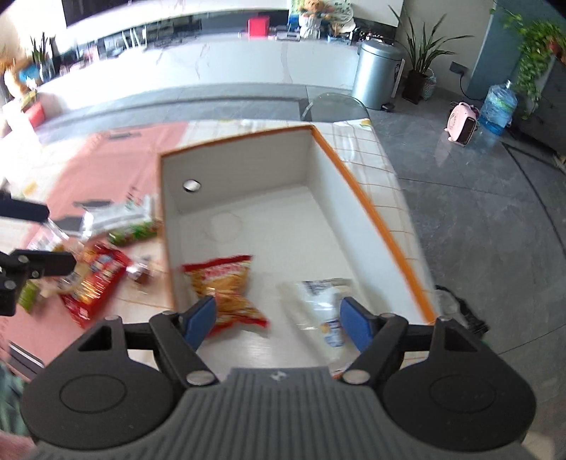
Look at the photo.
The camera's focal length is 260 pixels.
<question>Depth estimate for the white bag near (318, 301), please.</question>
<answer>Around 0.256 m.</answer>
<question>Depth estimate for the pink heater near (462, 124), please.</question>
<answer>Around 1.171 m.</answer>
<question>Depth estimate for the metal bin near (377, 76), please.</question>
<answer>Around 1.236 m.</answer>
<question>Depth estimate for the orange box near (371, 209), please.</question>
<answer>Around 0.259 m.</answer>
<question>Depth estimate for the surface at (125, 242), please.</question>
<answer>Around 0.348 m.</answer>
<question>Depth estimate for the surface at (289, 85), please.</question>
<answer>Around 1.497 m.</answer>
